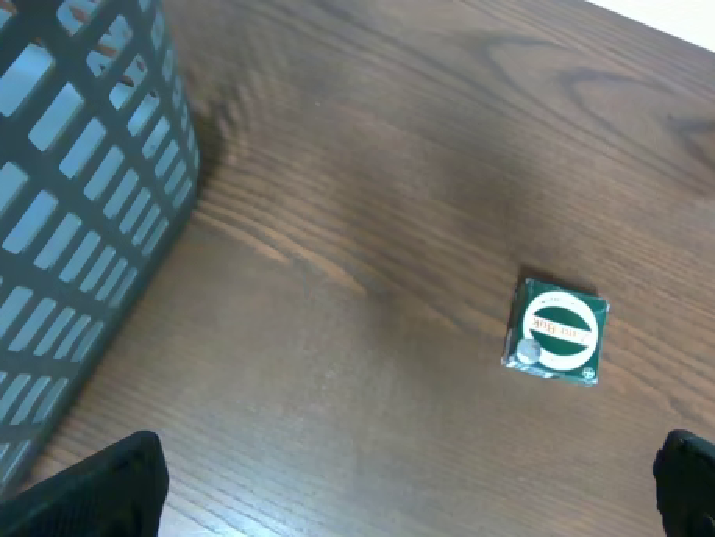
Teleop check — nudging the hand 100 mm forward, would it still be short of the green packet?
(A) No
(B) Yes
B
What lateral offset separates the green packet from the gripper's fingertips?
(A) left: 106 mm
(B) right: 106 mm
B
